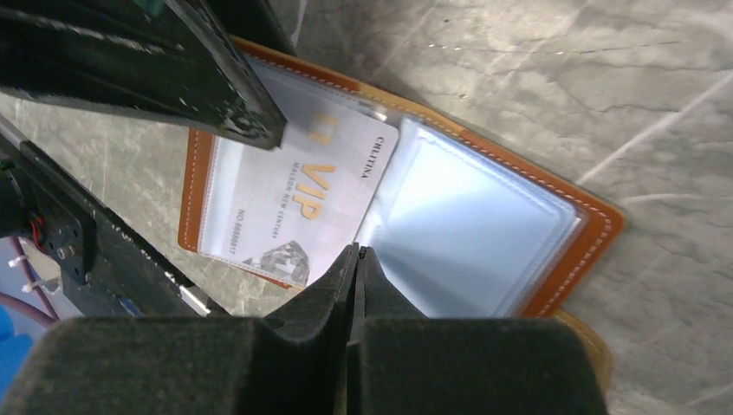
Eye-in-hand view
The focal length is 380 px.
How long would a straight line from the spot at pixel (267, 109) to the silver card @ (302, 195) be?
A) 7.8 cm B) 4.5 cm C) 13.4 cm D) 2.6 cm
B
Please tell me the depth of the silver card @ (302, 195) as seen from the camera.
A) 15.6 cm B) 5.1 cm C) 8.9 cm
A
Which has more distance from the camera: the spot at pixel (267, 109) or the spot at pixel (333, 255)?
A) the spot at pixel (333, 255) B) the spot at pixel (267, 109)
A
Tell me the distance from the viewpoint to the spot at pixel (282, 176).
A) 15.4 cm B) 7.8 cm C) 4.0 cm
A
What is the depth value of the spot at pixel (620, 380)?
A) 51.4 cm B) 102.7 cm C) 12.9 cm D) 25.7 cm
C
depth of the spot at pixel (276, 46)
A) 26.1 cm B) 13.4 cm
B
How far is it from the spot at pixel (333, 255) over to the spot at pixel (294, 93)?
A) 6.9 cm B) 10.3 cm
A
Compute the norm of the vector from the spot at pixel (276, 46) to the spot at pixel (282, 176).
A) 2.3 cm B) 4.9 cm
B
